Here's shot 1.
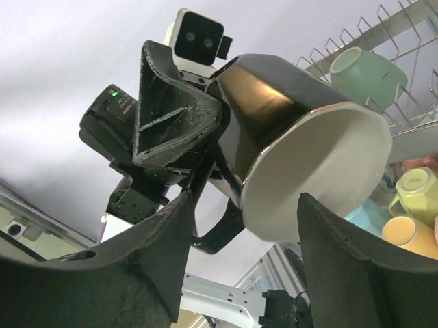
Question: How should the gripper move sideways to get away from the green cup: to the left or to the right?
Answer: left

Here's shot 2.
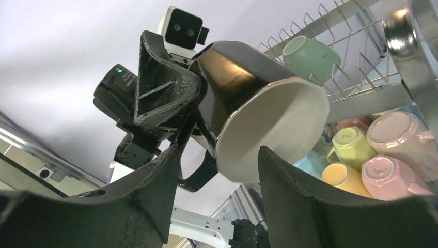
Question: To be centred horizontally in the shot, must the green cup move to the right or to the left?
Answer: left

